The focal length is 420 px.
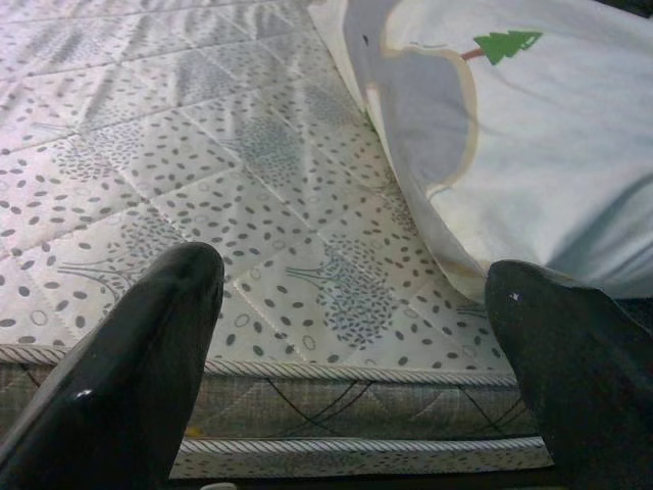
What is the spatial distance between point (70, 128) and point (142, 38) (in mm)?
192

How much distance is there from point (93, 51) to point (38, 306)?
32.2 cm

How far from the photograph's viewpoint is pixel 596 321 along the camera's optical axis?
68 millimetres

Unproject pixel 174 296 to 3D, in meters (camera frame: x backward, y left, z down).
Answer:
(-0.073, 0.027, 0.009)

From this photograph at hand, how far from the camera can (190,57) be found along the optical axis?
0.488m

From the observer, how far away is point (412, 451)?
322mm

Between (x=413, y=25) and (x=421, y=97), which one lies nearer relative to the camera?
(x=421, y=97)

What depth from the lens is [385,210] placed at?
0.407m

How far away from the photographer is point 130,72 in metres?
0.438

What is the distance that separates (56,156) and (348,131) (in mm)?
290

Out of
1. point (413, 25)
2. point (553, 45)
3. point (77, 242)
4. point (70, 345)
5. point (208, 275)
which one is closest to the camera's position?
point (208, 275)

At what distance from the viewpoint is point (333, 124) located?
48.2 cm

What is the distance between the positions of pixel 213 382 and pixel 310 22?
584 mm

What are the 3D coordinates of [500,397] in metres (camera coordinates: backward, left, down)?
(-0.310, -0.126, 0.114)

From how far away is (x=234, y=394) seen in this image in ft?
0.876

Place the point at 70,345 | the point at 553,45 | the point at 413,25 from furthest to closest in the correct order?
the point at 413,25, the point at 553,45, the point at 70,345

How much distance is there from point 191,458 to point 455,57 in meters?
0.380

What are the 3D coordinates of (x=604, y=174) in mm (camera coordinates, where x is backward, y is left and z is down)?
(-253, -167, -44)

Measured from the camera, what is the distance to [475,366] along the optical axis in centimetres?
31.3

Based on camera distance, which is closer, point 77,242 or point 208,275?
point 208,275

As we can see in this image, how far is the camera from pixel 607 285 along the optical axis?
0.774 ft

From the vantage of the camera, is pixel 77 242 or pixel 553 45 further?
pixel 553 45

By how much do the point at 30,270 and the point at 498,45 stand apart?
382 mm
